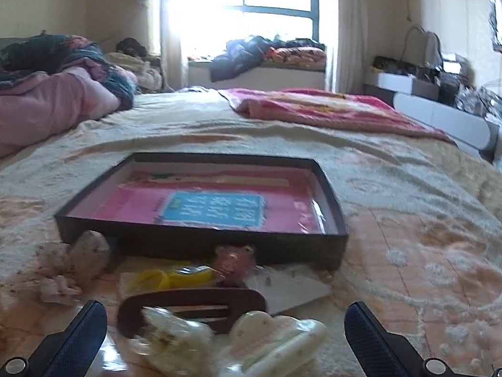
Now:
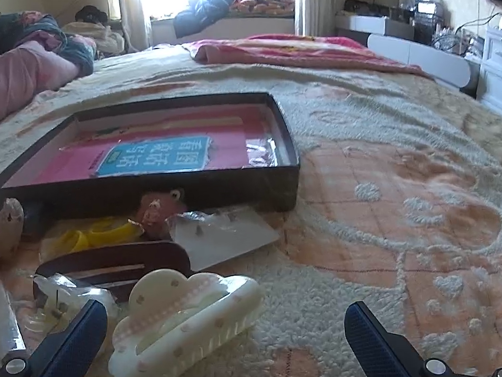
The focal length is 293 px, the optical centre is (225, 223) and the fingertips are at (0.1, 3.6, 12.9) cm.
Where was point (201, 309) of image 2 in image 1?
[286, 342]
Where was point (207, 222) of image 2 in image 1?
[275, 275]
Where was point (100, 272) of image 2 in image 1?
[188, 309]
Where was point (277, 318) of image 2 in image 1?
[332, 352]
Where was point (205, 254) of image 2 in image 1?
[275, 301]
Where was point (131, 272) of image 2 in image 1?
[217, 311]
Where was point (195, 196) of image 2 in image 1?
[264, 252]
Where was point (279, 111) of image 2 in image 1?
[326, 181]
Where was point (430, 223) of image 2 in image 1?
[445, 284]
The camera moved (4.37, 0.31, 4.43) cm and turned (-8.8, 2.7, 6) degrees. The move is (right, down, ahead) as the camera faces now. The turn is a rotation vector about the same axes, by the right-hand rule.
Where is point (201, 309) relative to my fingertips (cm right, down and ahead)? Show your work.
In image 1: (286, 342)
Lens distortion: too large to triangulate
Estimated depth ~ 12.3 cm
Right of the camera = (x - centre x) * depth / focal length = (201 - 225) * 12.3 / 293 = -1.0 cm
Down from the camera = (y - centre y) * depth / focal length = (309 - 223) * 12.3 / 293 = 3.6 cm
From the fingertips = (right, down, depth) - fingertips = (-1.0, 3.6, 12.3) - (0.1, 3.6, 12.9) = (-1.1, 0.0, -0.6) cm
If I closed now, would that point be between the fingertips? yes
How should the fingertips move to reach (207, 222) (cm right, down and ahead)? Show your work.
In image 1: (275, 275)
Lens distortion: small
With the camera's turn undone = (275, 275) rotated by (8.8, -2.7, -6) degrees = (263, 225)
Shift in x = 263 - 207 = 56 px
Pixels from centre = 263 - 225 = 38 px
Depth = (focal length * move right - pixels from centre * move ahead) / shift = (293 * 4.37 - 38 * 4.43) / 56 = (1280.41 - 168.34) / 56 = 1112.07 / 56 = 19.9 cm
Right of the camera = (x - centre x) * depth / focal length = (207 - 225) * 19.9 / 293 = -1.2 cm
Down from the camera = (y - centre y) * depth / focal length = (222 - 223) * 19.9 / 293 = -0.1 cm
From the fingertips = (right, down, depth) - fingertips = (-1.2, -0.1, 19.9) - (0.1, 3.6, 12.9) = (-1.3, -3.7, 7.0) cm
If I closed now, would that point be between the fingertips? no
